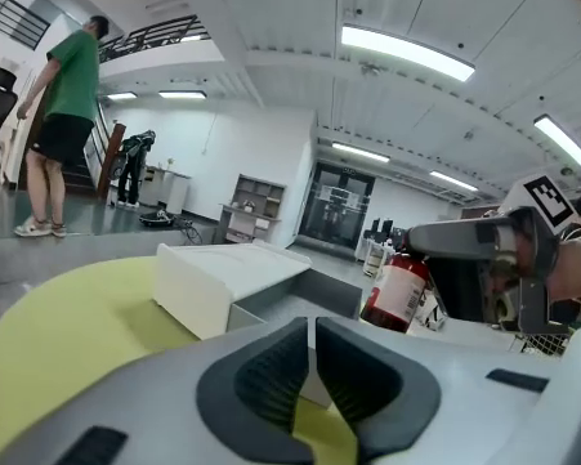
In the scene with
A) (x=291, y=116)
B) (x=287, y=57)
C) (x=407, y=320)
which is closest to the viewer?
(x=407, y=320)

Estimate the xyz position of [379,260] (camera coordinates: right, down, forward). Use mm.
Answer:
(2031, 669, 4166)

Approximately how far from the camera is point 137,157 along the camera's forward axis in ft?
8.385

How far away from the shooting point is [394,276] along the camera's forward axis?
0.513 feet

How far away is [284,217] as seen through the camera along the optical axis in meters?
3.439

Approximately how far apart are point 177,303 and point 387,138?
4.309m

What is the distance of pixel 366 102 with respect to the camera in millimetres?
2538

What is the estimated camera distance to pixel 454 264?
0.486 ft

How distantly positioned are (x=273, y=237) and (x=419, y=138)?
328.0 centimetres

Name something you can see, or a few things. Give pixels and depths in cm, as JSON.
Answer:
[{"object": "bottle", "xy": [396, 290], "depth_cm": 15.1}, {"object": "box", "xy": [236, 281], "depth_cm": 22.0}]

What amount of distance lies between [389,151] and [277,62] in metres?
2.930

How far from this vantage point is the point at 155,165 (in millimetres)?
3688

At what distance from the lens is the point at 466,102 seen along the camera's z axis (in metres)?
1.598

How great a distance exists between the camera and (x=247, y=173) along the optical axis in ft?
11.230

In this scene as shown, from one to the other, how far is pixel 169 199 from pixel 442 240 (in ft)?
12.748

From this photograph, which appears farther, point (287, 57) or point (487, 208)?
point (487, 208)

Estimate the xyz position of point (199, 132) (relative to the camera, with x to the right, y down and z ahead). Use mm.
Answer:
(-1890, -2011, 3529)

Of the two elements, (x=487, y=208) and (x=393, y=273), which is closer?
(x=393, y=273)
